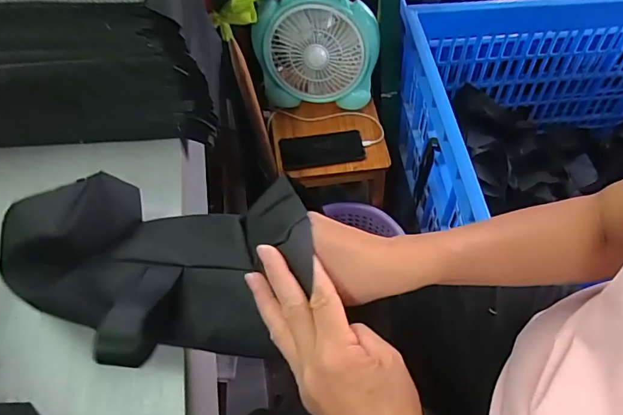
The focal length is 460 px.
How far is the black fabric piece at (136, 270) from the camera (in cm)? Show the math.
Edges: (0, 266), (313, 276)
Physical size: about 23.7 cm
Size in the image = sqrt((313 - 0)^2 + (276 - 266)^2) = 313 px
Depth = focal length * physical size / size in the image = 460 * 23.7 / 313 = 34.8 cm
